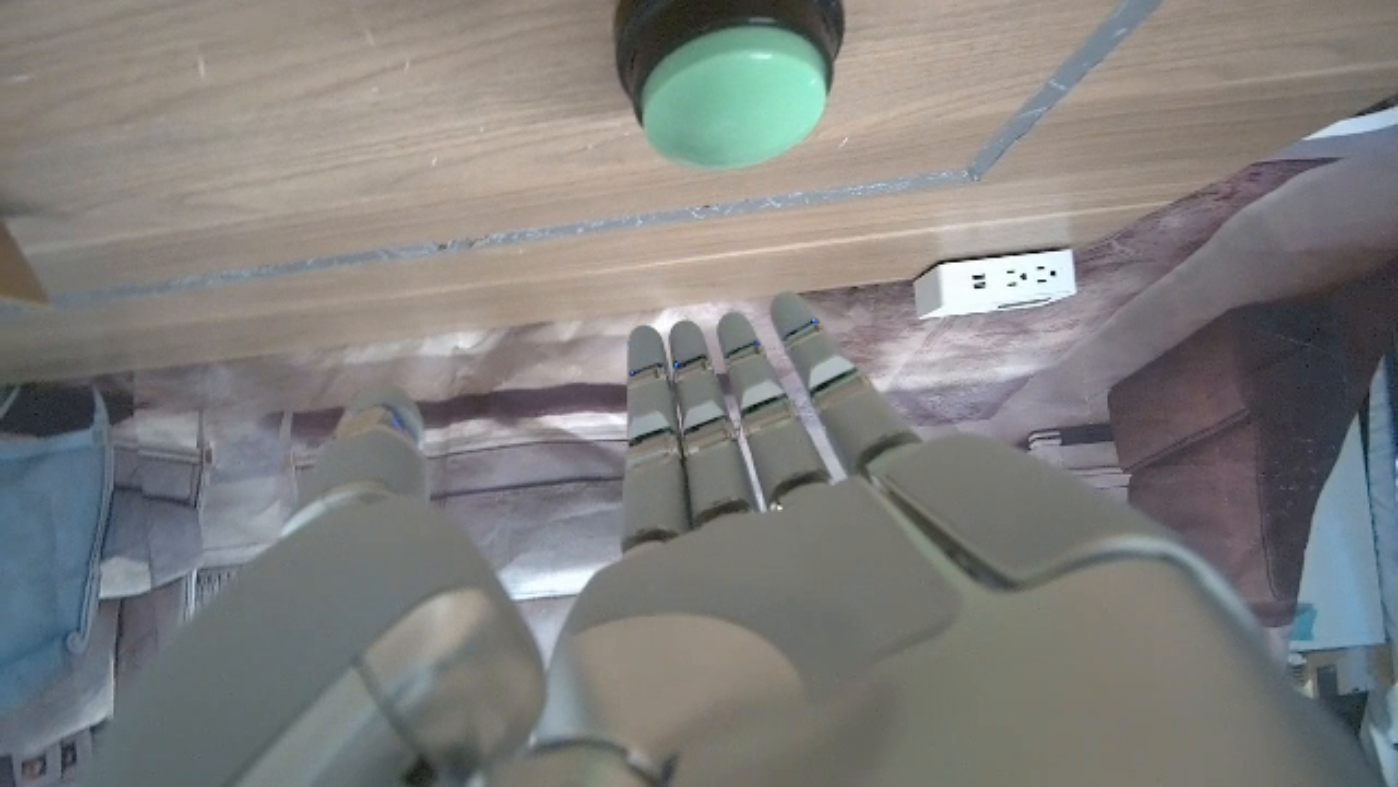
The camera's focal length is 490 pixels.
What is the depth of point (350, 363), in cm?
63.8
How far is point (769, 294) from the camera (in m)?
0.58
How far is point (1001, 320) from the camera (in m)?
0.57
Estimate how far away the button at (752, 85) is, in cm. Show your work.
True size ≈ 7.4 cm
Edges: (621, 85), (831, 85)
Size in pixels = 831 − 621 = 210 px
Distance from the camera = focal length × true size / size in pixels = 490 × 7.4 / 210 = 17.3 cm
